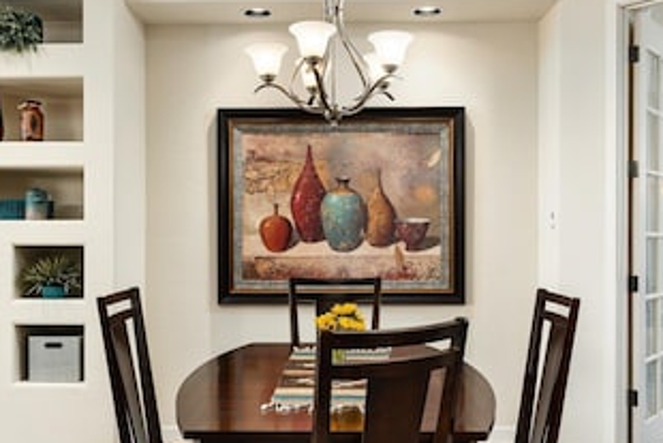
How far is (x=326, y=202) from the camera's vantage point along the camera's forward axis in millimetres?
4446

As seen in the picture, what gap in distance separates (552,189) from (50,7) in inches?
113

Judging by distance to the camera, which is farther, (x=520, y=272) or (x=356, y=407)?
(x=520, y=272)

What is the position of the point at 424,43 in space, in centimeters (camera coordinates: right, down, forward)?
(53, -101, 446)

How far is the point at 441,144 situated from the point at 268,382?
221 centimetres

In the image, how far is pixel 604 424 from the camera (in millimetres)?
3894

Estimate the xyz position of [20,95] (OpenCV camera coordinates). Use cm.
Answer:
(-176, -71, 445)

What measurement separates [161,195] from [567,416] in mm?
2538

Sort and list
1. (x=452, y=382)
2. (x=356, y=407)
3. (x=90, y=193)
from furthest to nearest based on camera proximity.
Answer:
(x=90, y=193) → (x=356, y=407) → (x=452, y=382)

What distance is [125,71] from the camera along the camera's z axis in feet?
13.5

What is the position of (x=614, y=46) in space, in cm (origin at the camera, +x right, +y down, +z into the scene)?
(141, -87, 389)

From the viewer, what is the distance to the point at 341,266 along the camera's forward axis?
14.6 ft

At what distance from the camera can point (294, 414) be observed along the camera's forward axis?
2.14 m

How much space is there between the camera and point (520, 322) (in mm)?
4409

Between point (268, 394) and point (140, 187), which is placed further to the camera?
point (140, 187)

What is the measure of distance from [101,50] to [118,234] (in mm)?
935

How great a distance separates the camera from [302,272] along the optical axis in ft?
14.6

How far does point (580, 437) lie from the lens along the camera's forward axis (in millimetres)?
3994

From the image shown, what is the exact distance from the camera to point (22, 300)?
3977 mm

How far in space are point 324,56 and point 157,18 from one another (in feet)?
6.25

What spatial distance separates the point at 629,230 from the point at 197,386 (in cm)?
241

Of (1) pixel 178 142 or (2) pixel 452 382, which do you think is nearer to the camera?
(2) pixel 452 382

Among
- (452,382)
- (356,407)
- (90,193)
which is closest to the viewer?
(452,382)
